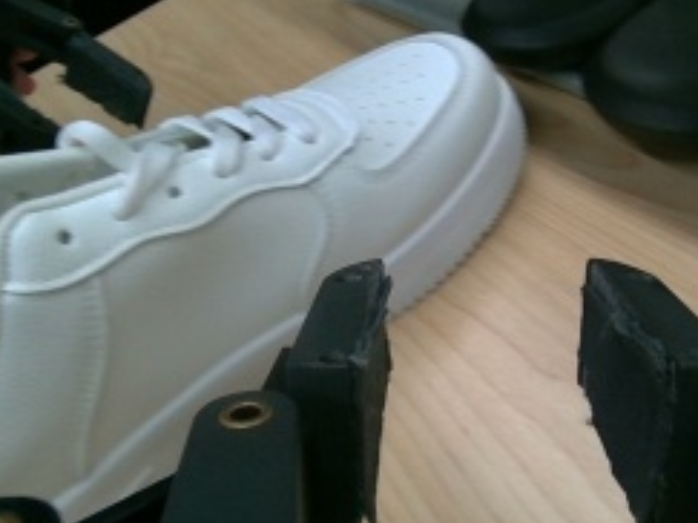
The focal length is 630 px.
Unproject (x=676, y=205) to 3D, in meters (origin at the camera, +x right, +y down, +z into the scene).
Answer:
(0.126, -0.022, 0.225)

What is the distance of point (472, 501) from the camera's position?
0.599 feet

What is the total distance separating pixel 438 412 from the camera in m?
0.206

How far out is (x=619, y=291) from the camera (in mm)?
87

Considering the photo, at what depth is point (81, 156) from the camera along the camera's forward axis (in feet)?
0.655

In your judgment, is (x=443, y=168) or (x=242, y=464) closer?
(x=242, y=464)

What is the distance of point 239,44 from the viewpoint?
43.4 cm

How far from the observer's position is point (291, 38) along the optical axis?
415mm

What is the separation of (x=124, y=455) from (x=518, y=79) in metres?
0.242

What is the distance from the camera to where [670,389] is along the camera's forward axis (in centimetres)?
6.9

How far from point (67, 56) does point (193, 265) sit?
151 millimetres

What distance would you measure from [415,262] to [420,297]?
18 millimetres

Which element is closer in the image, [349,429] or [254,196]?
[349,429]

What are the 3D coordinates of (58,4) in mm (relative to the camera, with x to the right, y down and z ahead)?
(-126, -113, 297)

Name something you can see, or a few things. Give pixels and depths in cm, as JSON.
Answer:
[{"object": "sneaker", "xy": [159, 265], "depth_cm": 18.1}]

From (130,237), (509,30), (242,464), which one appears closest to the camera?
(242,464)

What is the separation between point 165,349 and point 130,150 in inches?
2.44

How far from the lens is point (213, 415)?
73 mm
